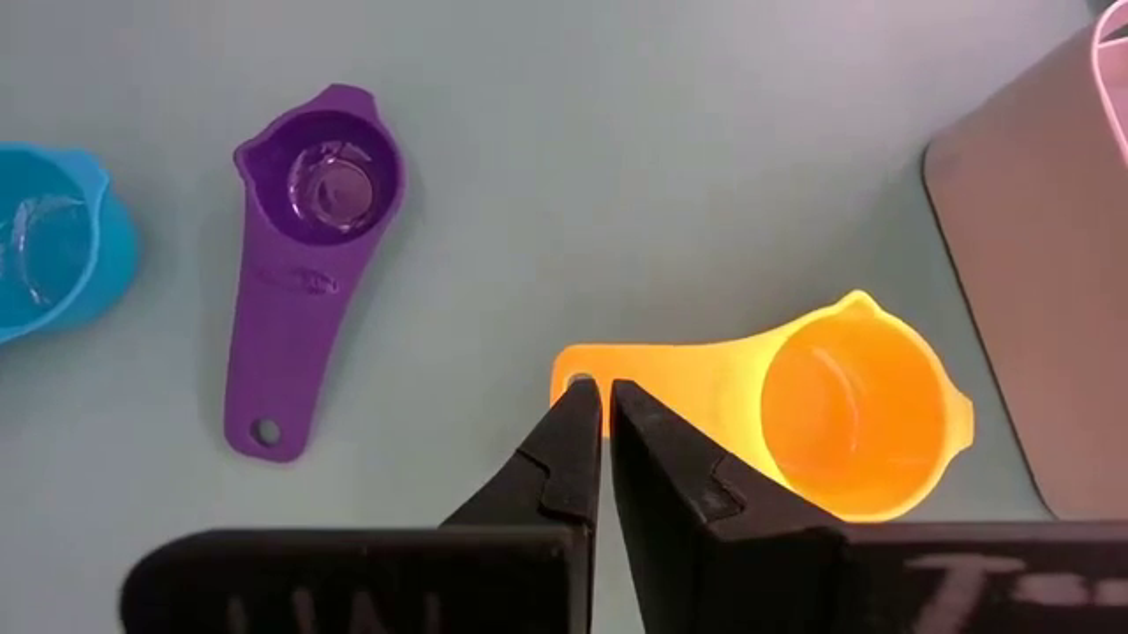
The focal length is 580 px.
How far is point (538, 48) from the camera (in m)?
0.24
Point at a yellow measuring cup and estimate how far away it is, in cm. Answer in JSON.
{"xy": [823, 397], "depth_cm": 23.2}
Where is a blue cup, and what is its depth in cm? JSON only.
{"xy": [67, 235], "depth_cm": 20.2}
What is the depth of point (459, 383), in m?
0.22
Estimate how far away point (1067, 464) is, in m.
0.22
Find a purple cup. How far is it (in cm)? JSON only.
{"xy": [319, 166], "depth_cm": 21.3}
